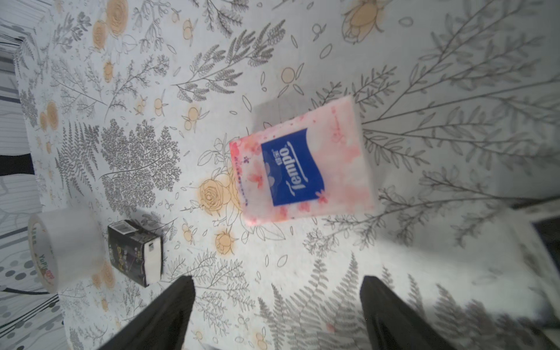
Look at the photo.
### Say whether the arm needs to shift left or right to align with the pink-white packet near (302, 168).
Right.

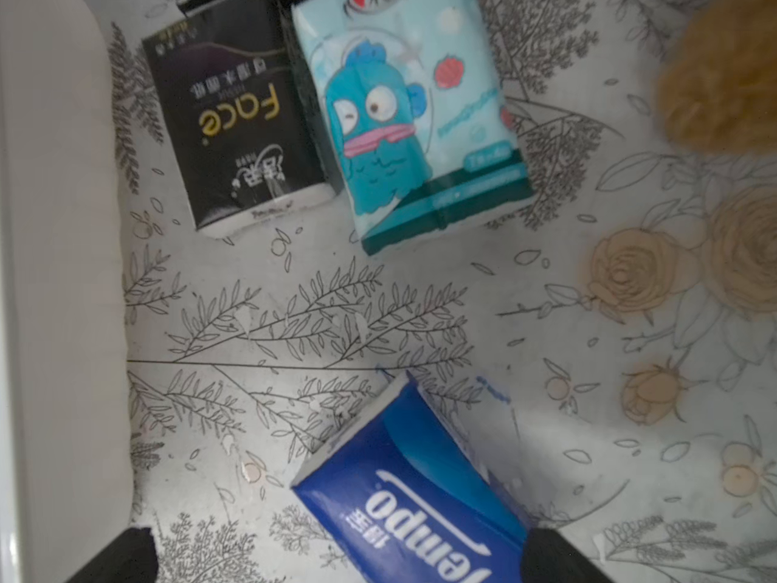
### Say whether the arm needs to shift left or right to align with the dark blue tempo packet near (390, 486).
Right.

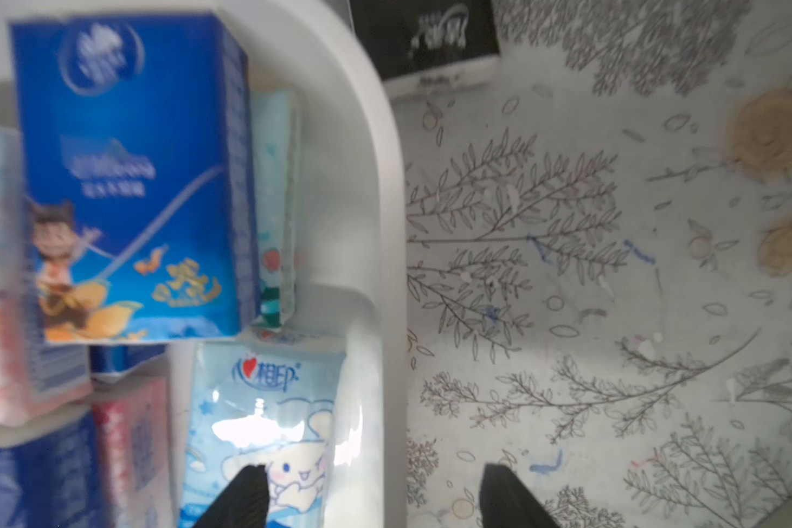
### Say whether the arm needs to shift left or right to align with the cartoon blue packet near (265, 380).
Left.

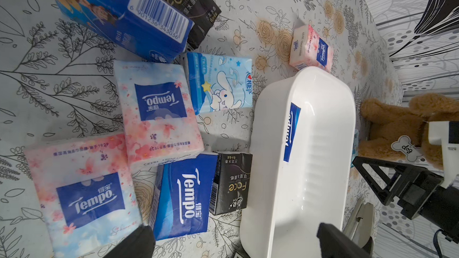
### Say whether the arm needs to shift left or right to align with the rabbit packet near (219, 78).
Left.

